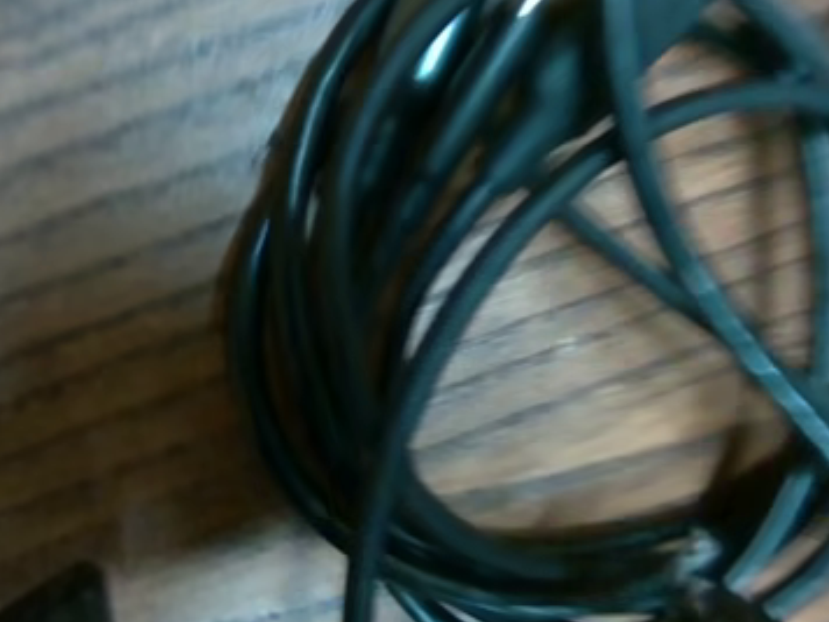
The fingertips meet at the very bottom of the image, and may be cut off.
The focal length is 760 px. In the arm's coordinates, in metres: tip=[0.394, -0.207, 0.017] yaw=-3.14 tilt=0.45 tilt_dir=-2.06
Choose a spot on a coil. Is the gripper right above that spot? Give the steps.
Coil: pixel (296, 364)
Going straight down, the gripper lands at: (374, 570)
Error right in the picture ≈ -0.011 m
Error up in the picture ≈ 0.030 m
Picture right, in the arm's axes = (cos(yaw), sin(yaw)) = (cos(-3.14), sin(-3.14)) = (-1.000, -0.002)
Picture up, in the arm's axes = (-sin(yaw), cos(yaw)) = (0.002, -1.000)
Move = error right · picture right + error up · picture up = -0.011 · (-1.000, -0.002) + 0.030 · (0.002, -1.000) = (0.011, -0.030) m
Target = tip + move = (0.394, -0.207) + (0.011, -0.030) = (0.405, -0.237) m
Length of the move = √(0.011² + (-0.030)²) = 0.032 m
Lined up (within 0.02 m)? 0.032 ≥ 0.02, so no
